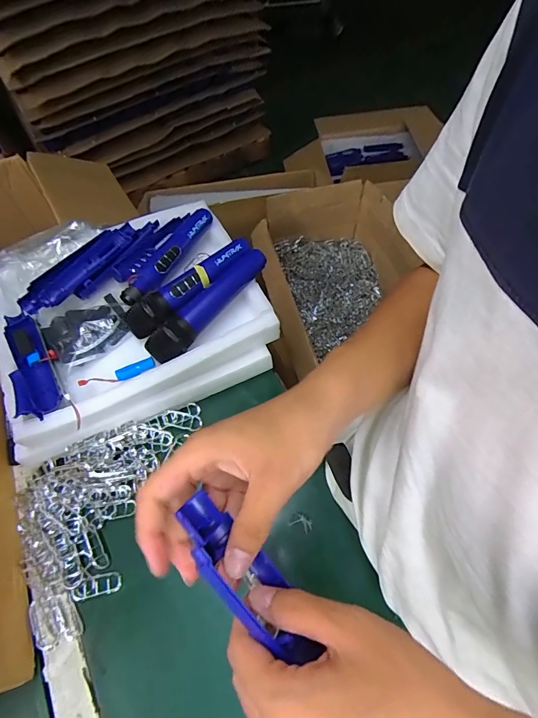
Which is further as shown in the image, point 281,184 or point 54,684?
point 281,184

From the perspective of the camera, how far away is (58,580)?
44.2cm

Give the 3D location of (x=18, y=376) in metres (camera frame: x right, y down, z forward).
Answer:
(-0.316, 0.023, 0.482)

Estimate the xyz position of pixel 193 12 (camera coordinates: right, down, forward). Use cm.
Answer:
(-30.3, -138.5, 152.8)

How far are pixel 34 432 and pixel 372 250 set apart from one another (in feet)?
2.83

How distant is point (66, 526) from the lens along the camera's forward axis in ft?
1.53

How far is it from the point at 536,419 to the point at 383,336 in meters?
0.13

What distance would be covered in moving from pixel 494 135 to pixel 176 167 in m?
2.07

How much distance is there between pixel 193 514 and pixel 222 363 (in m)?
0.32

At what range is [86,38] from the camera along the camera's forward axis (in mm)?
1545

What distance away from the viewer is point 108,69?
1.59 meters

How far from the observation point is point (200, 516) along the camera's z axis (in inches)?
8.93

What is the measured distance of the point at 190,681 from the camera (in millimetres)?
408

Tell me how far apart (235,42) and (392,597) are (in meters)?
2.18

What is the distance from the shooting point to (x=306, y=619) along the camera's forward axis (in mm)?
194

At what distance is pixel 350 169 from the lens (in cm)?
133.2

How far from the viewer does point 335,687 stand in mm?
167

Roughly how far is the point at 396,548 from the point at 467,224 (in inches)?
9.56

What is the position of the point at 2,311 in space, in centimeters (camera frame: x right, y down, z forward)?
(-39.6, -7.1, 56.8)

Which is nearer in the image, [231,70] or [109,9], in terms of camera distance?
[109,9]

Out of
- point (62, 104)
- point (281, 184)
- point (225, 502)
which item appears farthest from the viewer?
point (62, 104)

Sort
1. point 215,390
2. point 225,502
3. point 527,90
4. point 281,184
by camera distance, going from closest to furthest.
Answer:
point 527,90
point 225,502
point 215,390
point 281,184

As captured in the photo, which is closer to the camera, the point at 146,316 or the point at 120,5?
the point at 146,316
